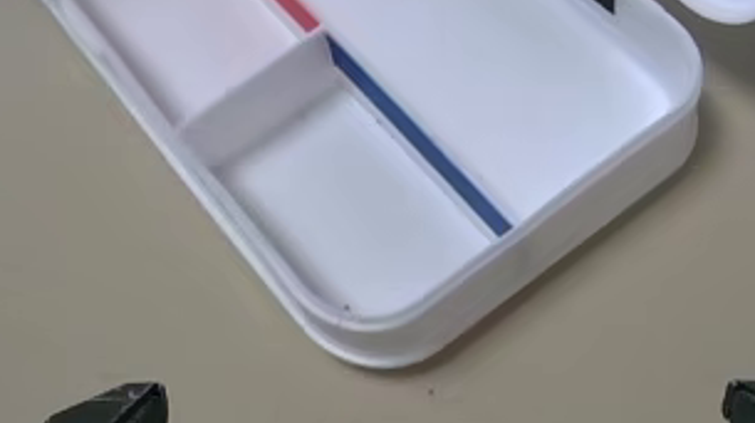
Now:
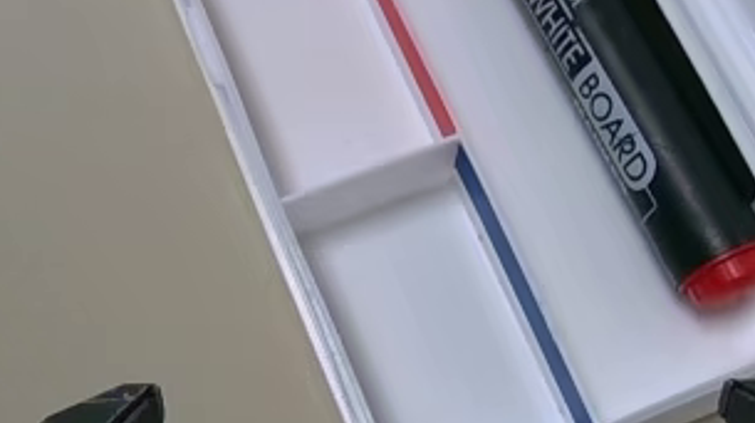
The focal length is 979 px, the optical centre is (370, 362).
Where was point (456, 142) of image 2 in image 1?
[323, 34]
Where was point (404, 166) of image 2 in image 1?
[284, 71]
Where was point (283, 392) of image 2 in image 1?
[231, 310]
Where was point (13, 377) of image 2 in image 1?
out of view
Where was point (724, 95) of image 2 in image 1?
out of view
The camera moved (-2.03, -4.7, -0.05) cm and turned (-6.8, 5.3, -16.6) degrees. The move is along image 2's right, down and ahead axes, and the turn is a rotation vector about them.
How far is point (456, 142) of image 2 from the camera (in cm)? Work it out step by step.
Same point in image 1: (323, 34)
Lens distortion: small
With the camera's turn undone = (323, 34) rotated by (6.8, -5.3, 16.6) degrees = (347, -115)
Disparity in y = -115 − 142 = -257 px
Pixels from centre = -115 − 362 = -477 px
Depth = (focal length × move down − pixels from centre × move ahead) / disparity = (979 × (-4.7) − (-477) × (-0.05)) / (-257) = (-4601.3 − 23.85) / (-257) = -4625.15 / (-257) = 18.0 cm
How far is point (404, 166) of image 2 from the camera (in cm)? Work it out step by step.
Same point in image 1: (284, 71)
Lens distortion: small
With the camera's turn undone = (284, 71) rotated by (6.8, -5.3, 16.6) degrees = (296, -89)
Disparity in y = -89 − 166 = -255 px
Pixels from centre = -89 − 362 = -451 px
Depth = (focal length × move down − pixels from centre × move ahead) / disparity = (979 × (-4.7) − (-451) × (-0.05)) / (-255) = (-4601.3 − 22.55) / (-255) = -4623.85 / (-255) = 18.1 cm
